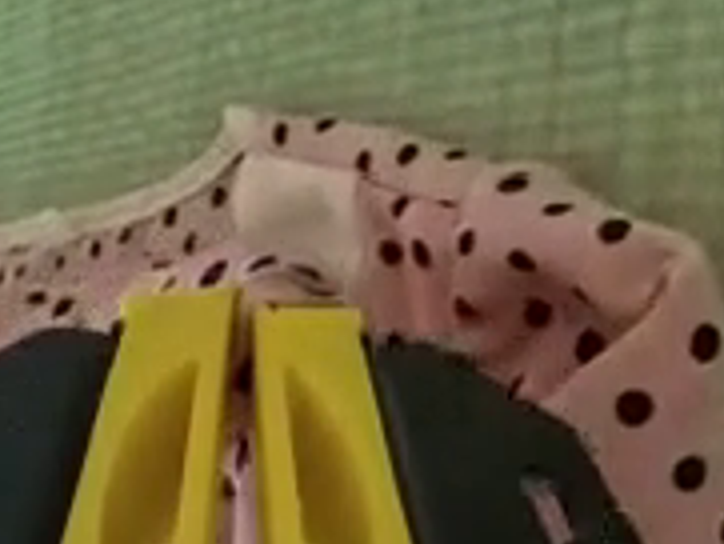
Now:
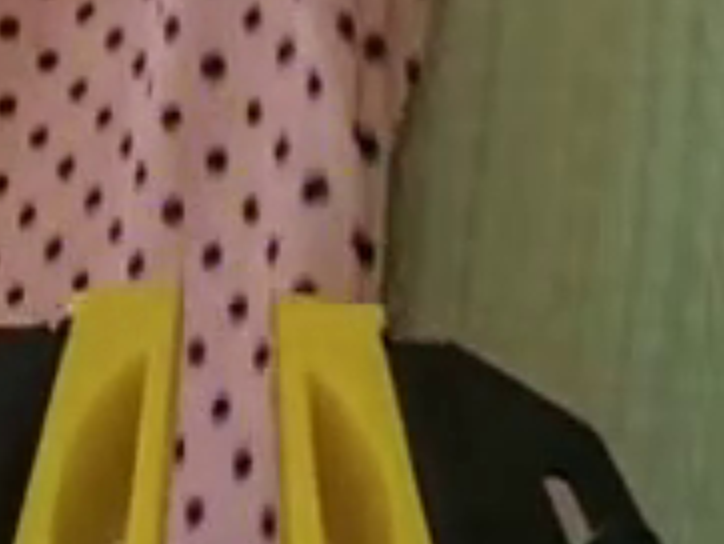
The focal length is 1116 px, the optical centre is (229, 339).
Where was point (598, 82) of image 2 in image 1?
out of view
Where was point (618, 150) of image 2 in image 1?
out of view
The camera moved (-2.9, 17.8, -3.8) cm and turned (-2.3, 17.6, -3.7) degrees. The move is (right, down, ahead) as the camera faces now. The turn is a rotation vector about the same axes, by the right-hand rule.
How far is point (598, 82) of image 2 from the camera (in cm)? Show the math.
Same point in image 1: out of view, so can't triangulate
Estimated depth ≈ 24.7 cm
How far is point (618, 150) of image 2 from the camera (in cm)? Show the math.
Same point in image 1: out of view, so can't triangulate
Estimated depth ≈ 24.3 cm
